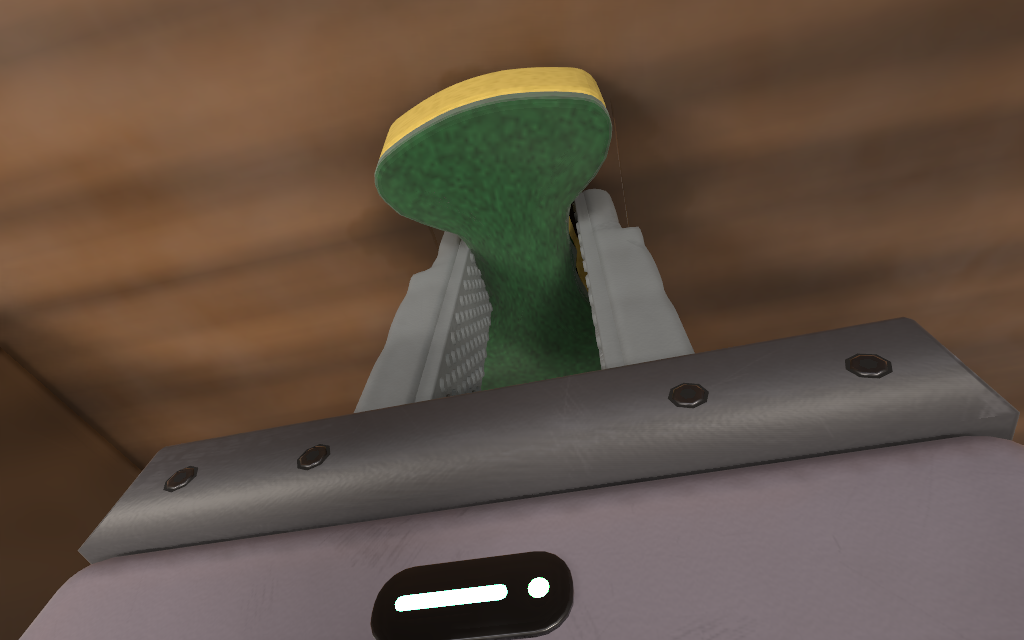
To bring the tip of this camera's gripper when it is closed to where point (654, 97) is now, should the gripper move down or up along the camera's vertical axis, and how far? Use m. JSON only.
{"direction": "up", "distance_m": 0.038}

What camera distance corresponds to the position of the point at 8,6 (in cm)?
14.8

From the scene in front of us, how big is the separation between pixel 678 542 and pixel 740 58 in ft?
0.483

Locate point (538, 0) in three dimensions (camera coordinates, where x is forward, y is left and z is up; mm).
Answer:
(145, -7, 84)

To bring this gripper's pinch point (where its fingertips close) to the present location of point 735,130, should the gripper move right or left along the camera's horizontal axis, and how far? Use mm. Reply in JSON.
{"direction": "right", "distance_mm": 61}

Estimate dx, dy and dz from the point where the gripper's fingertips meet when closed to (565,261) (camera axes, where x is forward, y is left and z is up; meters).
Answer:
(-0.024, -0.009, -0.010)

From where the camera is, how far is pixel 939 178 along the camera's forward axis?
175 millimetres

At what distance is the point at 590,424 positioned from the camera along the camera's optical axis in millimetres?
68

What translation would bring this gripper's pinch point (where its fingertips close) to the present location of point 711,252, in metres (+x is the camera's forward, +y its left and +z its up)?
(0.010, -0.063, -0.004)

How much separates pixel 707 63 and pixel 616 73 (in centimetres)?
2.5

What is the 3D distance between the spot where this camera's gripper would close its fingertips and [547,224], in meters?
0.033

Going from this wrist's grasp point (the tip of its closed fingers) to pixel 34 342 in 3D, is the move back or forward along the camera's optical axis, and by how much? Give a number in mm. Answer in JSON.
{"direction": "forward", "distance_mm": 41}

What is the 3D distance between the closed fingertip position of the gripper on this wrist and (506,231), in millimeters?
33

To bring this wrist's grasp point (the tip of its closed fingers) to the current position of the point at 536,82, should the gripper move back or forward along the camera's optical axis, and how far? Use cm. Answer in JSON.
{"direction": "back", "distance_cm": 4.2}

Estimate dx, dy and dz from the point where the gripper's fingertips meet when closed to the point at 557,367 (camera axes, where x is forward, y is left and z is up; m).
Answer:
(0.000, -0.008, -0.043)

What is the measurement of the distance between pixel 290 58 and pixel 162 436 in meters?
0.197

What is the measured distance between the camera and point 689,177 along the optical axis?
0.176 meters

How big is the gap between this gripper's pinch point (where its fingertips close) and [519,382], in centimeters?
4.9

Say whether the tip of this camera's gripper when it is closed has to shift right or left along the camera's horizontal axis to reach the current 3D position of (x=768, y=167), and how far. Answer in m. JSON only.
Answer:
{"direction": "right", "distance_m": 0.074}

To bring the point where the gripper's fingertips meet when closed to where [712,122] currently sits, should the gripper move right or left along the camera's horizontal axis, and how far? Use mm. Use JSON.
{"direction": "right", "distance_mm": 53}
